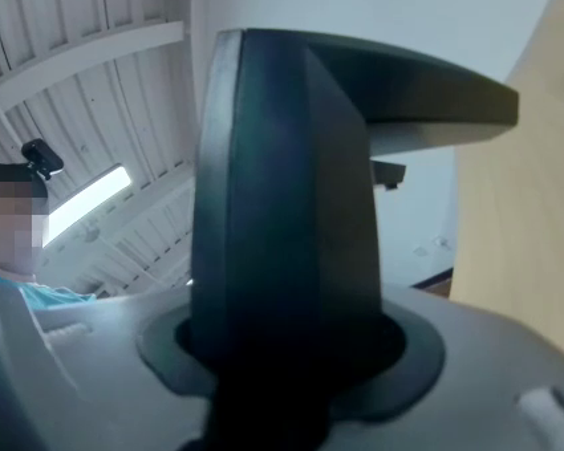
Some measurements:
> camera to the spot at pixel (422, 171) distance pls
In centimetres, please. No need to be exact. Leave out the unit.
86
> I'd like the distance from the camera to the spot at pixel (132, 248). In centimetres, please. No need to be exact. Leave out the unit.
232
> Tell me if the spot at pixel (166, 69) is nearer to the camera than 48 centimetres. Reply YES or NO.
NO.
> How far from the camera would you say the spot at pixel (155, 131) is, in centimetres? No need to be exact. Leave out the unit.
158
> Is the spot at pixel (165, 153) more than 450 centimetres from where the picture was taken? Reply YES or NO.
NO.
